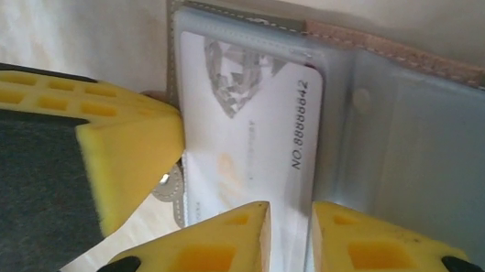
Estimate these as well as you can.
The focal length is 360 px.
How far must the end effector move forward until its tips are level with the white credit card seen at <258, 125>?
0.7 in.
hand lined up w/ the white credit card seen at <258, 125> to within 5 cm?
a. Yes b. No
a
